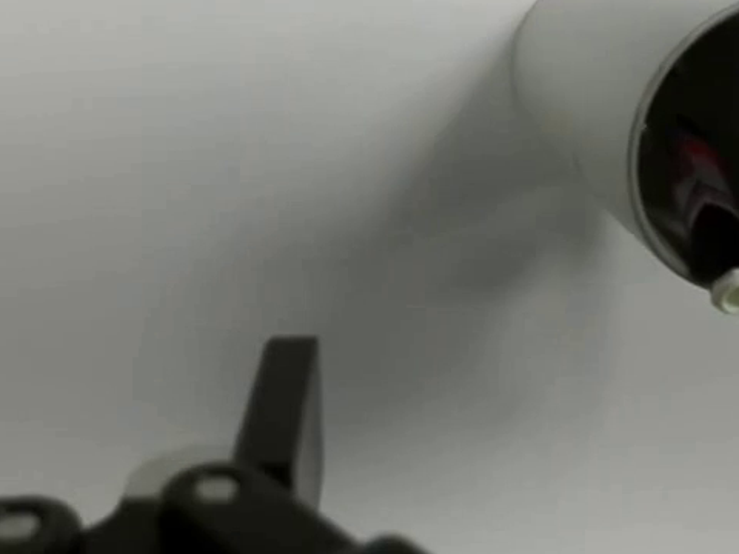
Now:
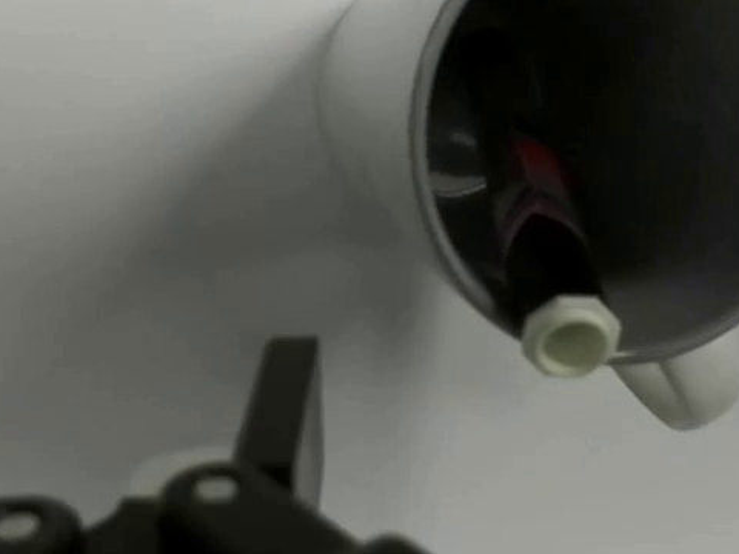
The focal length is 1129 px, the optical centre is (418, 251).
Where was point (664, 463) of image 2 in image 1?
out of view
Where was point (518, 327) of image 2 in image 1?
[707, 284]
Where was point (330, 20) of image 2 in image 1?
[515, 22]
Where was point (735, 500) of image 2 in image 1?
out of view
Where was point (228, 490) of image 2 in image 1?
on the gripper
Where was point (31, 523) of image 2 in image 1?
on the gripper
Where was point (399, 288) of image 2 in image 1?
[584, 207]
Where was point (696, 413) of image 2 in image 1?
out of view
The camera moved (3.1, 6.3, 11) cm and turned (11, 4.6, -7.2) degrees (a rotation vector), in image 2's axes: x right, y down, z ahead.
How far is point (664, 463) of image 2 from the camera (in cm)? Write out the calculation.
In image 1: out of view, so can't triangulate
Estimated depth ≈ 36.3 cm
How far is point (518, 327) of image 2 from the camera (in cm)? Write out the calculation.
In image 1: (707, 284)
Lens distortion: small
Without the rotation = (707, 284) rotated by (-11, -4.6, 7.2) degrees = (598, 533)
Shift in y = 533 − 327 = 206 px
Pixels from centre = 533 − 251 = 282 px
Depth = (focal length × move down − pixels from centre × move ahead) ÷ shift = (1129 × 6.3 − 282 × 11) ÷ 206 = (7112.7 − 3102) ÷ 206 = 4010.7 ÷ 206 = 19.5 cm
